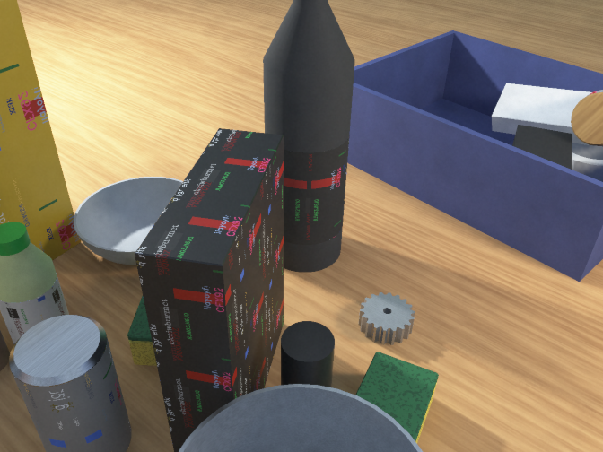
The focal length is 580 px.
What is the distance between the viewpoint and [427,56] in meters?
0.943

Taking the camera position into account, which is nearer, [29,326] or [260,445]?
[260,445]

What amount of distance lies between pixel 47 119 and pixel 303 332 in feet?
1.164

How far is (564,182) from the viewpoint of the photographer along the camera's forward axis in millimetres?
616

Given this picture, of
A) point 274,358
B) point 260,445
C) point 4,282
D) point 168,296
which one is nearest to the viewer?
point 168,296

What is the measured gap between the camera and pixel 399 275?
25.77 inches

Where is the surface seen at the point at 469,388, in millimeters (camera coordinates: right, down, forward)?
(154, 149, 531)

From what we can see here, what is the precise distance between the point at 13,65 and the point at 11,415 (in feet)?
1.056

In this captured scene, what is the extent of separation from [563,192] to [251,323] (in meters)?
0.385

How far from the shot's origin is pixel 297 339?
0.457 meters

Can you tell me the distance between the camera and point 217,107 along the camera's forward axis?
100.1cm

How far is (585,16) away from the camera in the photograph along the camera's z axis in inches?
57.16

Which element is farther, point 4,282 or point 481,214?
point 481,214

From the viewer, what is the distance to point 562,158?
0.689 meters

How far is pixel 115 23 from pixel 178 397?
3.842 ft

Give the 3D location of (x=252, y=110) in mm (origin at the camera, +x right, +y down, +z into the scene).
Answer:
(-84, -198, 991)

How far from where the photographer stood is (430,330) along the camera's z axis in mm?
588
